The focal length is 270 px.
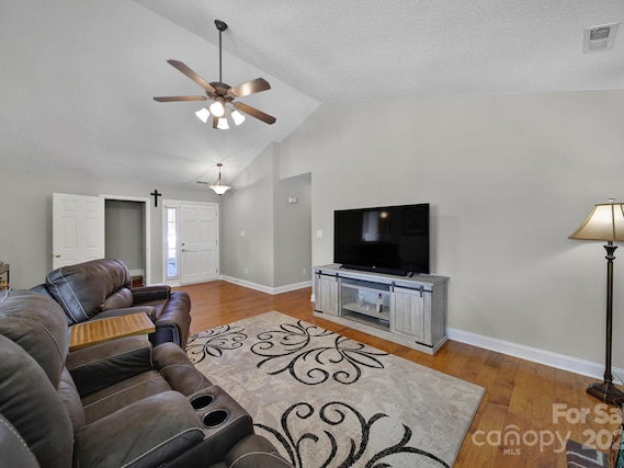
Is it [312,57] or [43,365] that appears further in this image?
[312,57]

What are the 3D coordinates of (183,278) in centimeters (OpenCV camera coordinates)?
(-299, 105, 638)

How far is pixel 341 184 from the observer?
4307 mm

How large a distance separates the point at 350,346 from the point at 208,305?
9.10ft

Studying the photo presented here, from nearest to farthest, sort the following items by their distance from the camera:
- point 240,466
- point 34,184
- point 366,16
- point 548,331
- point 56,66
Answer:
point 240,466
point 366,16
point 548,331
point 56,66
point 34,184

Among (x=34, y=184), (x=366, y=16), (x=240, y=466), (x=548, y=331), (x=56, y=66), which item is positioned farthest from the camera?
(x=34, y=184)

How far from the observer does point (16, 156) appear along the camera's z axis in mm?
4354

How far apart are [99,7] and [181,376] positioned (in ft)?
11.6

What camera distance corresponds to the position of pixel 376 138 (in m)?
3.86

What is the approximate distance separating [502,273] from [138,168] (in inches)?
241

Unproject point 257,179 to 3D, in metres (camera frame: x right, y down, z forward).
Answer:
(-1.16, -1.17, 5.81)

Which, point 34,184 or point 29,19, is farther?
point 34,184

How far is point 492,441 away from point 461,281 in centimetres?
170

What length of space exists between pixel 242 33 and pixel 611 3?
9.11 feet

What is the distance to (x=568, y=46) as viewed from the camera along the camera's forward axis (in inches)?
75.6

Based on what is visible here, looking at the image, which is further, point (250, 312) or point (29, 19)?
point (250, 312)

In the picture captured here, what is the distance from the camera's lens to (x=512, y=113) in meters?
2.77

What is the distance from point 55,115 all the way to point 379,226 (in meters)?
4.66

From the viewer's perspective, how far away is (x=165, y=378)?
157cm

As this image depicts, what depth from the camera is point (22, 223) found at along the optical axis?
15.4ft

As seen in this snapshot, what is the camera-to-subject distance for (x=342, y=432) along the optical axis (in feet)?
5.81

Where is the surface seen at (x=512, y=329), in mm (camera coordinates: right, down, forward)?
(2084, 989, 2804)

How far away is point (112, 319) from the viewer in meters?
2.10
